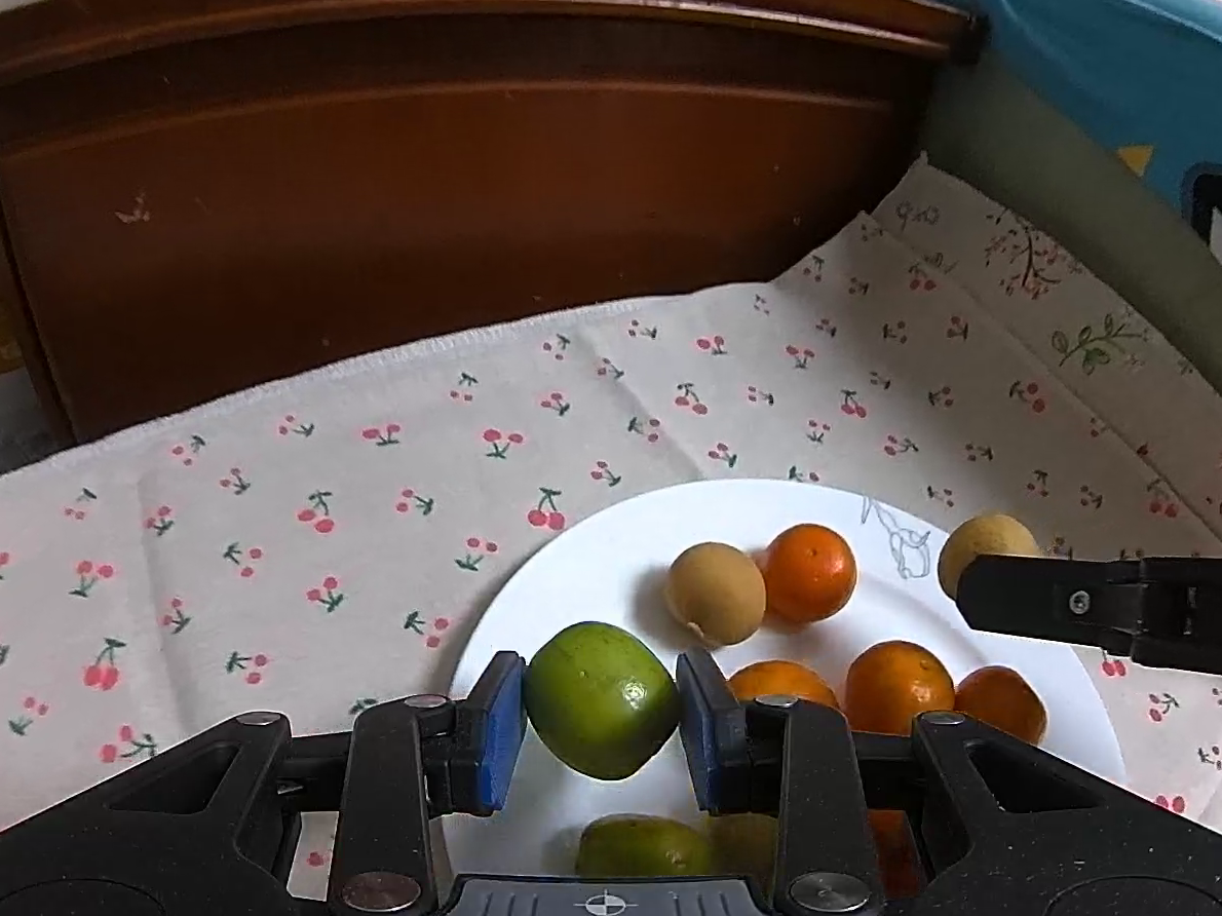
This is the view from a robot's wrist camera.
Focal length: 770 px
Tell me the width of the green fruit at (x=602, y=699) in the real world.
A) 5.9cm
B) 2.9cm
B) 2.9cm
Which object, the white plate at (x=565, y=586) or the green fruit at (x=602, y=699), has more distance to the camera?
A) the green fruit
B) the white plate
B) the white plate
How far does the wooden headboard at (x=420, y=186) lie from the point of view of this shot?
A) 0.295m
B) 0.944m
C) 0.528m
A) 0.295m
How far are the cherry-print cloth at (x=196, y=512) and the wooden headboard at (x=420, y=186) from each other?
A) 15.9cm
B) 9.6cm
A) 15.9cm
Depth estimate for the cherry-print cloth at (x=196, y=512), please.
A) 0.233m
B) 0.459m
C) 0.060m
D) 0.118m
A) 0.233m
